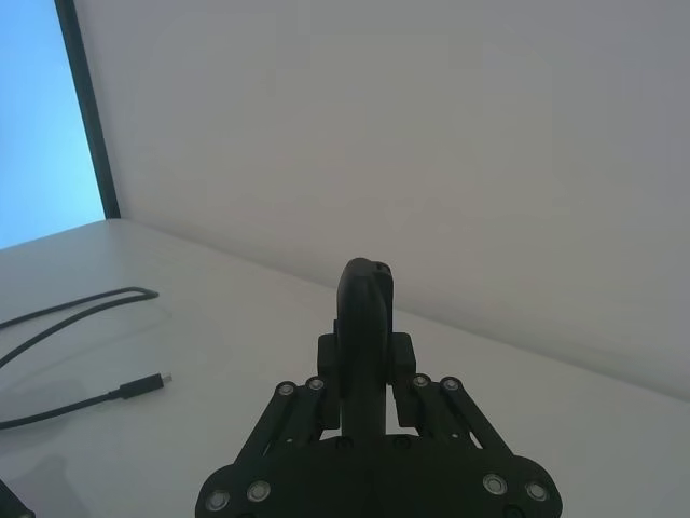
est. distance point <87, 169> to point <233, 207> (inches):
12.2
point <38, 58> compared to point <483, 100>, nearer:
point <483, 100>
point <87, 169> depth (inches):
26.8
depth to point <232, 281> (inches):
19.2
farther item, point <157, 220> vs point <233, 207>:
point <157, 220>
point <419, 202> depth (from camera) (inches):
16.2
